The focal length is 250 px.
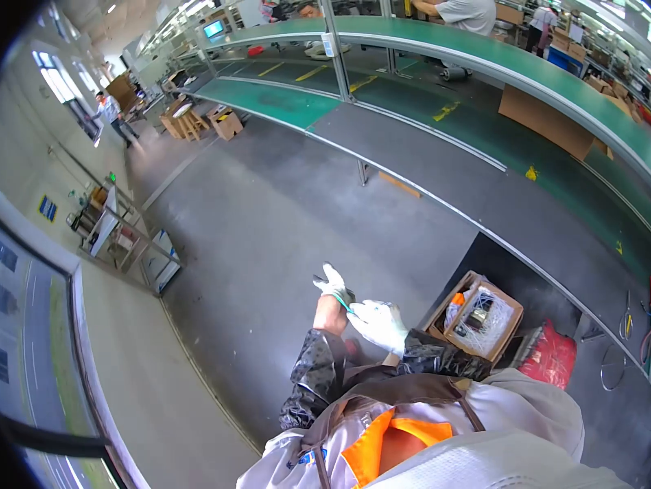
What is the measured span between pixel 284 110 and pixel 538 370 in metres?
1.82

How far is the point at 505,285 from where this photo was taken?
1376 millimetres

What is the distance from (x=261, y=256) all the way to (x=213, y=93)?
1761 millimetres

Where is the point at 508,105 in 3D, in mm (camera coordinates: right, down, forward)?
(893, -711, 857)

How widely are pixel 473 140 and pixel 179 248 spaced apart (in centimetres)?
235.1

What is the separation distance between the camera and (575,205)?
0.66 m

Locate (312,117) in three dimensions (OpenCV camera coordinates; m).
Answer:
(-0.080, -0.681, 1.224)

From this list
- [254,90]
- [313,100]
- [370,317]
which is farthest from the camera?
[254,90]

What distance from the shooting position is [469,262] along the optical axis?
4.595 feet

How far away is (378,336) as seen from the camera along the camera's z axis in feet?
1.44

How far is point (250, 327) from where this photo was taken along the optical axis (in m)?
1.55

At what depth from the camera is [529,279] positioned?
118.7 cm

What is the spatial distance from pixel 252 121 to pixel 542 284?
10.408 ft

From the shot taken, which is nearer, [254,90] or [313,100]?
[313,100]

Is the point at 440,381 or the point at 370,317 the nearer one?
the point at 440,381

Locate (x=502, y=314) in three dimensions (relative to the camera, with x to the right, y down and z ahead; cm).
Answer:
(77.7, 31.1, 87.5)

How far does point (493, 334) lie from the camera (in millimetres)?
850

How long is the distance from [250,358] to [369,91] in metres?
1.79

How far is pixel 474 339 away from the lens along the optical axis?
889 millimetres

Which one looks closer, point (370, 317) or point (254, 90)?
point (370, 317)

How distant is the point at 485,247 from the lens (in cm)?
136.8

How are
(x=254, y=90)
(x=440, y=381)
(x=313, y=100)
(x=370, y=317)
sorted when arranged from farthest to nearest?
(x=254, y=90) > (x=313, y=100) > (x=370, y=317) > (x=440, y=381)

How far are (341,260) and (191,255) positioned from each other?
1.29 m
